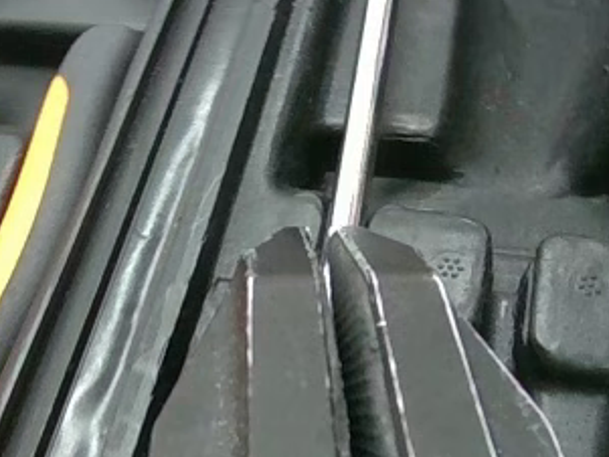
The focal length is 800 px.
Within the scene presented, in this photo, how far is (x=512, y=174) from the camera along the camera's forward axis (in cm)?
13.9

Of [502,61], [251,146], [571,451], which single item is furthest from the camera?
[502,61]

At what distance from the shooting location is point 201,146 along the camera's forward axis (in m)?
0.119

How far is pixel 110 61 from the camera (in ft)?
0.441

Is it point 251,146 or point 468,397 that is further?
point 251,146

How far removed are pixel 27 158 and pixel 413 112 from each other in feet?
0.208

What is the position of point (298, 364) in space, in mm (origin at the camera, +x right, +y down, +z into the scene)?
(-1, 12, 68)

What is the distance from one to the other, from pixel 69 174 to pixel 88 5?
0.176ft

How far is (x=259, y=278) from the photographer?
85mm

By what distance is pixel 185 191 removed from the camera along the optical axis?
11.5 centimetres

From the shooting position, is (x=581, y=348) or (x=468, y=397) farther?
(x=581, y=348)

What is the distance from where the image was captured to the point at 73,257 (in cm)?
10.9

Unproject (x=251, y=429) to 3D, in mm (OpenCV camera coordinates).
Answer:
(-4, 16, 61)

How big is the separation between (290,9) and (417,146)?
0.107 feet

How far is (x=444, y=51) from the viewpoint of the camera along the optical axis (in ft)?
0.467

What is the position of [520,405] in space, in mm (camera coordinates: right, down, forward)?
(19, 16, 70)

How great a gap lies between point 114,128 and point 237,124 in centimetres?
1.9

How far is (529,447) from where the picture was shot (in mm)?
64

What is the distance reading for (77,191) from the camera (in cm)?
11.7

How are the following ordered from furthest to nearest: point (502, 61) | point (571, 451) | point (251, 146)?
1. point (502, 61)
2. point (251, 146)
3. point (571, 451)

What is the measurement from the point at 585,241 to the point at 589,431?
26 millimetres

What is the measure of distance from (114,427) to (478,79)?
0.092 metres

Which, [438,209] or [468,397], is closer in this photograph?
[468,397]
